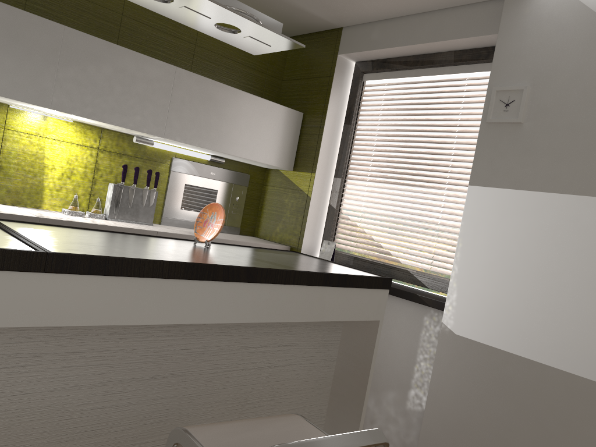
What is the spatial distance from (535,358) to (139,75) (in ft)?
8.25

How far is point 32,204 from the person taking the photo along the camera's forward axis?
9.71 feet

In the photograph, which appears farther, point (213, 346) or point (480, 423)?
point (480, 423)

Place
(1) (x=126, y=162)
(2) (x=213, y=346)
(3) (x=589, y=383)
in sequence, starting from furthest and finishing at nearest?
(1) (x=126, y=162), (3) (x=589, y=383), (2) (x=213, y=346)

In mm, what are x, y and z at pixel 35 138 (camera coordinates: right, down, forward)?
(-1484, -483, 2921)

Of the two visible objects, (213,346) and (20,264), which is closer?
(20,264)

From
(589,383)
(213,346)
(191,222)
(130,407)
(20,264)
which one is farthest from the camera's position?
(191,222)

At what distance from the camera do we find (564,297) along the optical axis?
2263 millimetres

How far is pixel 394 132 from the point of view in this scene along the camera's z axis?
1199 centimetres

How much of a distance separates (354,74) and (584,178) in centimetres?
188

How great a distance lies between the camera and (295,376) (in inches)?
90.1

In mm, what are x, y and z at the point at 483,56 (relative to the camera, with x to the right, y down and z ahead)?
(1071, -967, 2981)

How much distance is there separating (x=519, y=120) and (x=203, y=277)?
1737 millimetres

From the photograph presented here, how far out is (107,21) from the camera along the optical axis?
3.09 metres

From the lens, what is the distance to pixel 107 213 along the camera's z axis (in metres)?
3.13

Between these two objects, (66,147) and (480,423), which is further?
(66,147)

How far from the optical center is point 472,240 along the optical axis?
2609 mm

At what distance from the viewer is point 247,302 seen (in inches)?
70.1

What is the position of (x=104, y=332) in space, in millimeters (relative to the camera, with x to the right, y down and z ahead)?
(-624, 350, 1665)

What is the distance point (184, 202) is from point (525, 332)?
7.56ft

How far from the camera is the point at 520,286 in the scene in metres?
2.41

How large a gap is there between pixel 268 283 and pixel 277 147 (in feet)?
6.56

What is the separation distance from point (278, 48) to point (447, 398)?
6.14 ft
